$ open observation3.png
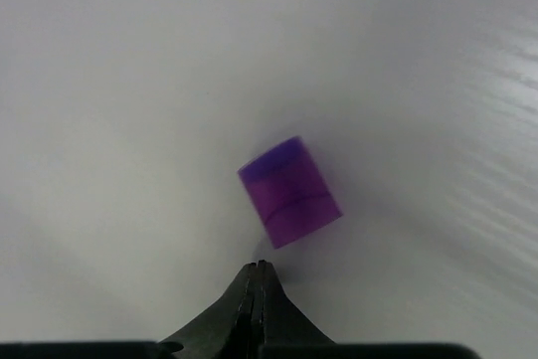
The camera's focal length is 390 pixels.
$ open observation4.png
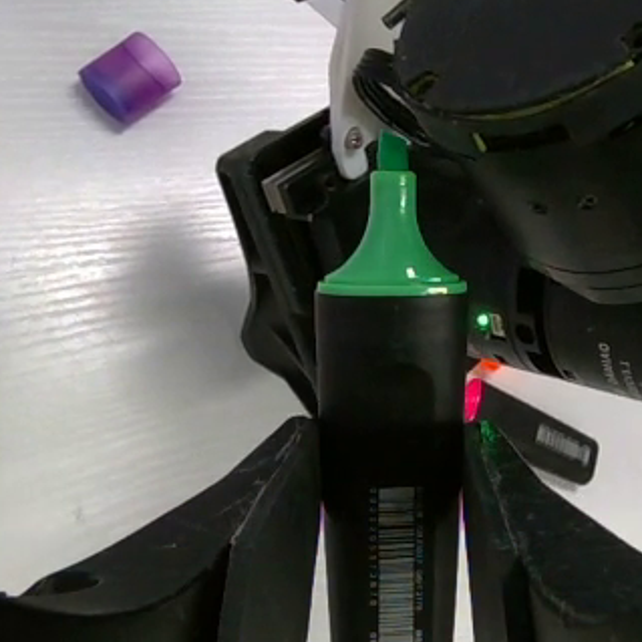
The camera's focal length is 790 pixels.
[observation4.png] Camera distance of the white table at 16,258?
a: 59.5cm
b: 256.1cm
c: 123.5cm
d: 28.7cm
d

